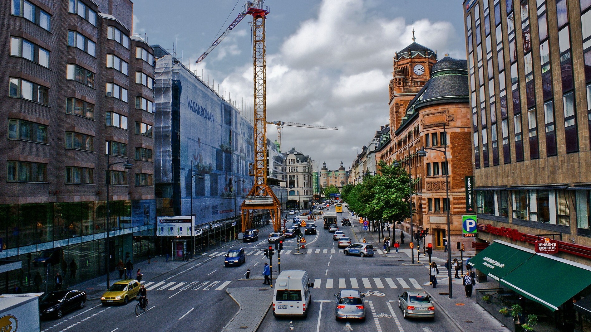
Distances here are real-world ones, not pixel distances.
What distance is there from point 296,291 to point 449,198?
112ft

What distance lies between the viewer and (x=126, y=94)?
134 feet

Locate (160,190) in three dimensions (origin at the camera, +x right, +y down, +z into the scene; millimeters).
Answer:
(-17521, 3132, 51943)

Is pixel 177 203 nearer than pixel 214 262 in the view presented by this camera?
No

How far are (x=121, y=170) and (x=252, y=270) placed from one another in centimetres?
1631

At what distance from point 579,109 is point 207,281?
92.1 ft

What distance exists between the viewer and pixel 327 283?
1207 inches

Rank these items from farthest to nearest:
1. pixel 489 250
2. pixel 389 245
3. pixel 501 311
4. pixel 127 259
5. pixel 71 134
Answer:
pixel 389 245, pixel 127 259, pixel 71 134, pixel 489 250, pixel 501 311

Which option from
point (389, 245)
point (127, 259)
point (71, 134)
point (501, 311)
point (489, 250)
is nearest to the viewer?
point (501, 311)

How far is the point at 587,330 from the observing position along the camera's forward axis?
16.7 metres

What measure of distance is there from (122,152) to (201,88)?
79.3 ft

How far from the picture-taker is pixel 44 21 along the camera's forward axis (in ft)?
97.0

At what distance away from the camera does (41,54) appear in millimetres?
29246

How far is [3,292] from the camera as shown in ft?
86.5

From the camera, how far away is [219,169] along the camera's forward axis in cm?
6920

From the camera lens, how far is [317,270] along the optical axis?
3634 centimetres

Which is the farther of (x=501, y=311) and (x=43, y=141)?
(x=43, y=141)

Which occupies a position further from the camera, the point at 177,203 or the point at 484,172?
the point at 177,203

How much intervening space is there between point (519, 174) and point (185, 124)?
41991 mm

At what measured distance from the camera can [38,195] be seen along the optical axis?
93.9 feet

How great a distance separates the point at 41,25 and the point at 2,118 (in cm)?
792

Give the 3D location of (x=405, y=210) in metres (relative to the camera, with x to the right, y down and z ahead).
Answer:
(14.71, 5.96, 53.38)

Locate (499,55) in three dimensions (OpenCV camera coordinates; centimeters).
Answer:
(1363, -740, 2671)
